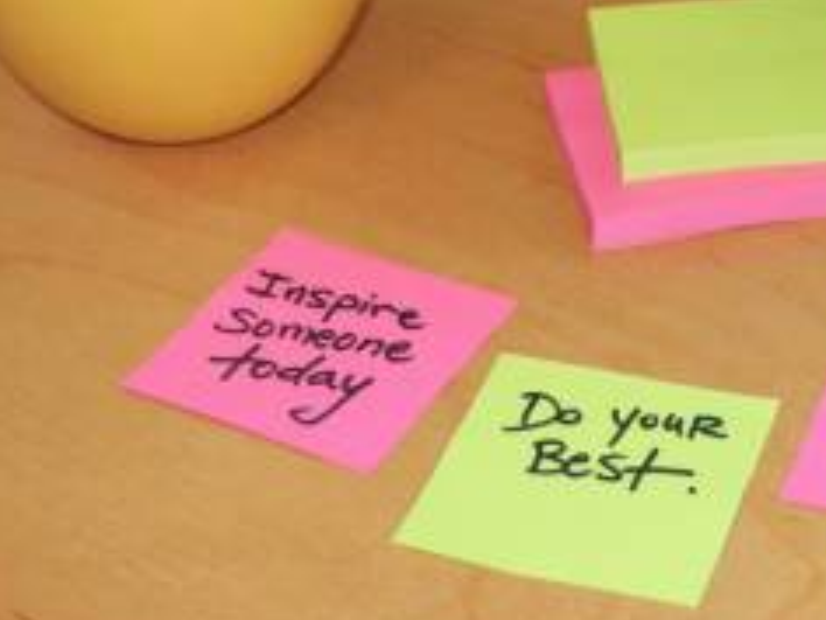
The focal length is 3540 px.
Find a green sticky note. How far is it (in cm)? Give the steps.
Location: (593, 478)
Opposite edges: (414, 499), (754, 471)
Apparent size = √((754 − 414)² + (499 − 471)²) = 341 px
True size ≈ 8.5 cm
Distance from the camera = focal length × true size ÷ apparent size = 3540 × 8.5 ÷ 341 = 88.2 cm
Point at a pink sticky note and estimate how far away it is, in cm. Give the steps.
Location: (323, 348)
Opposite edges: (124, 380), (516, 306)
Apparent size = √((516 − 124)² + (380 − 306)²) = 399 px
True size ≈ 10.5 cm
Distance from the camera = focal length × true size ÷ apparent size = 3540 × 10.5 ÷ 399 = 93.2 cm
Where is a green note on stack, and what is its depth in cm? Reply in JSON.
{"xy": [733, 85], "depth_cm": 100.5}
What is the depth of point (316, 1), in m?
0.99
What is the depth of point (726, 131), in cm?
98.1
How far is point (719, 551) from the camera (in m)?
0.87
